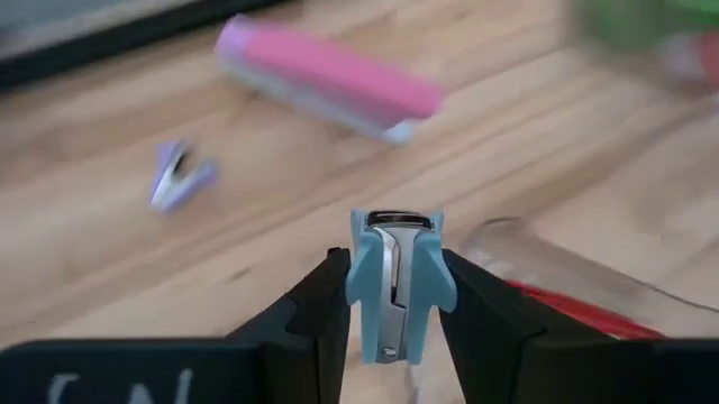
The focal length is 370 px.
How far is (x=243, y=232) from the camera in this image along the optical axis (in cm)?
30.2

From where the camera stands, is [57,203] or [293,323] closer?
[293,323]

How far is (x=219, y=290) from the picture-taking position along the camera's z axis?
0.970ft

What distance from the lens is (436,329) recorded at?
326 mm

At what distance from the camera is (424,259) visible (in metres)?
0.10

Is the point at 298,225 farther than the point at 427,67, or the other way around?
the point at 427,67

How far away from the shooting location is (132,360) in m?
0.03

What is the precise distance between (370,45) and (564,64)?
8.03 inches

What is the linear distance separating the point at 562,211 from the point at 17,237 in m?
0.47

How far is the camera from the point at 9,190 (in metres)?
0.27

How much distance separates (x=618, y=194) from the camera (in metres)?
0.37

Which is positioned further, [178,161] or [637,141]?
[637,141]

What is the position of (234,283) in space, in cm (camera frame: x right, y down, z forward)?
(-10.5, 6.4, 29.8)

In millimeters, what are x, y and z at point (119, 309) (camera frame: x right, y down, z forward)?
(-190, 81, 281)

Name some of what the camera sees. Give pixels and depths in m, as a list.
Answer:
- small lilac staple remover (180, 180): 0.286 m

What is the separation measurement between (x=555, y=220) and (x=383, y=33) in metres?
0.24

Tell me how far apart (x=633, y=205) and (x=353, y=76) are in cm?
32.2

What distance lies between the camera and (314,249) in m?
0.31
